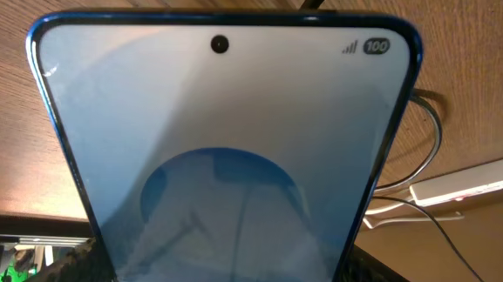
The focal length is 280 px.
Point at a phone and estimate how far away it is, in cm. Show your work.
Location: (225, 111)
Opposite edges: (67, 160), (383, 161)
Size in pixels = √((383 − 67)² + (161 − 160)²) = 316 px
Real size ≈ 7.4 cm
Distance from the camera = focal length × real size ÷ size in pixels = 280 × 7.4 ÷ 316 = 6.6 cm
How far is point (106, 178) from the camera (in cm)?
7.1
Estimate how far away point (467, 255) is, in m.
0.647
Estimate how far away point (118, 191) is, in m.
0.073
